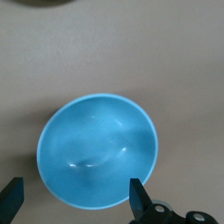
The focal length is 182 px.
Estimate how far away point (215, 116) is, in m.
0.272
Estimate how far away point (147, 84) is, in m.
0.245
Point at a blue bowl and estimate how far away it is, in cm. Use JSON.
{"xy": [97, 150], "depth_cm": 25.1}
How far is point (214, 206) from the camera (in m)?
0.310
